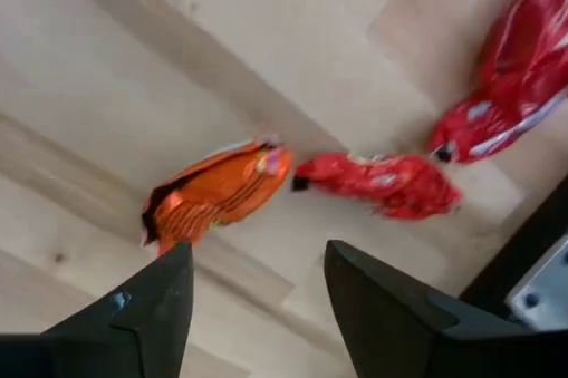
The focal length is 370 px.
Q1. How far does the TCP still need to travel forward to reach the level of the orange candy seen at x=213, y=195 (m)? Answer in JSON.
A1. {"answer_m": 0.051}

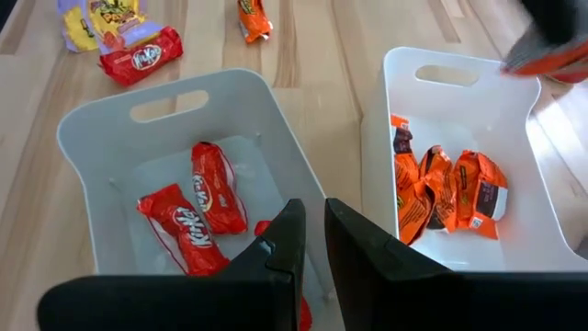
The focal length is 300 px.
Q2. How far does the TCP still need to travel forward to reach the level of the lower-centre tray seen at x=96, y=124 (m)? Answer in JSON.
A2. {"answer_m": 0.101}

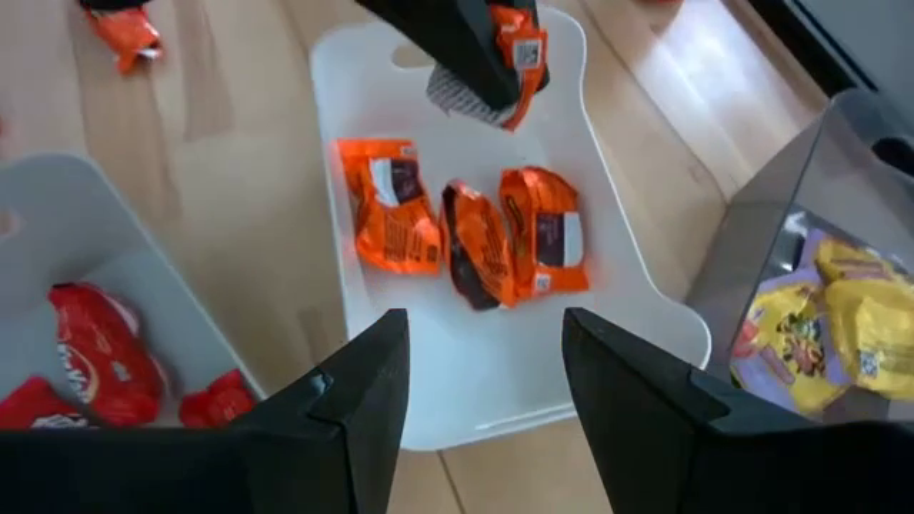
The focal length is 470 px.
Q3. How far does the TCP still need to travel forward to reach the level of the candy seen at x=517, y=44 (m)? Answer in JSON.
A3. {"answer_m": 0.051}

